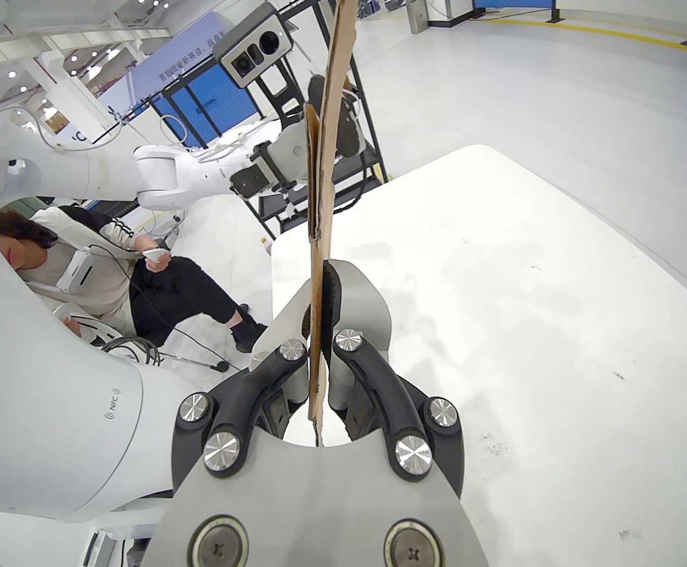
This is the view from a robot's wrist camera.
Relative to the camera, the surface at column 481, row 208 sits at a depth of 0.49 metres.
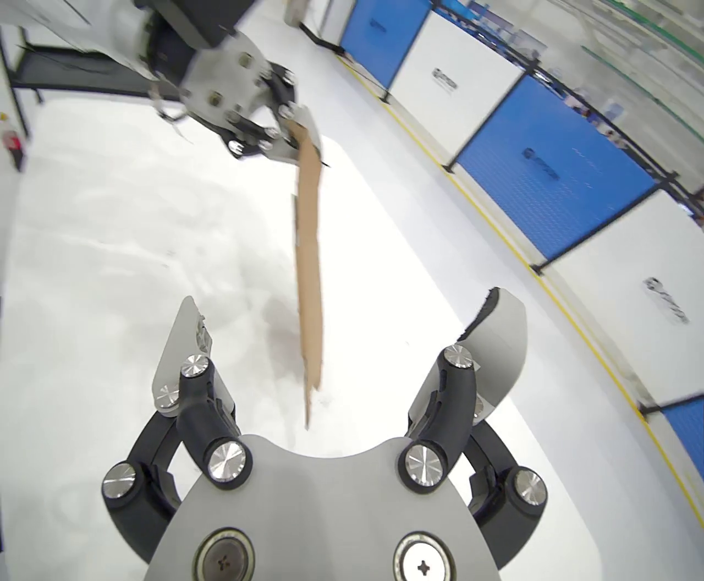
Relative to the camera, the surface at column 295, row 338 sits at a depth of 0.34 metres.
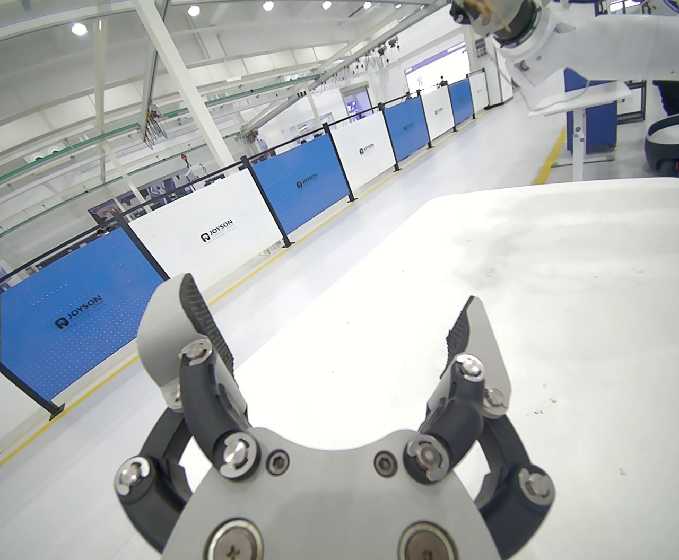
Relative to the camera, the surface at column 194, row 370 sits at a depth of 0.08 metres.
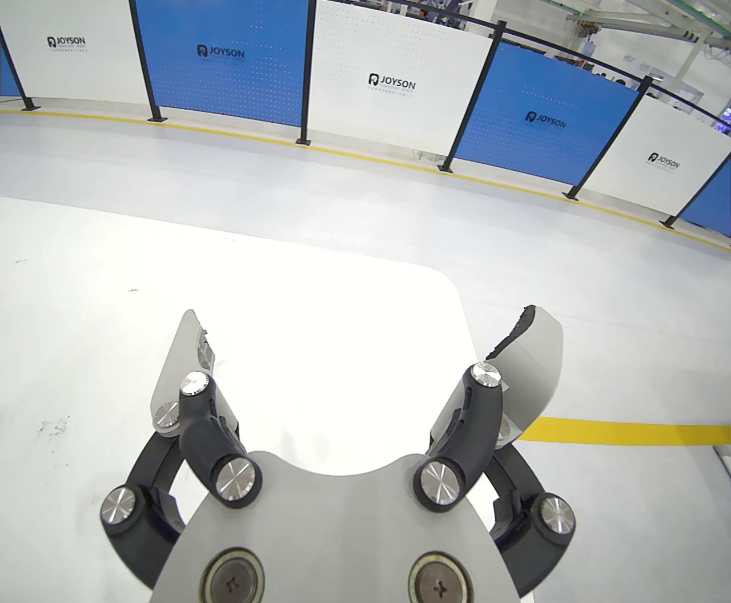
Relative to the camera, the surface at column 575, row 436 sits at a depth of 1.02 metres.
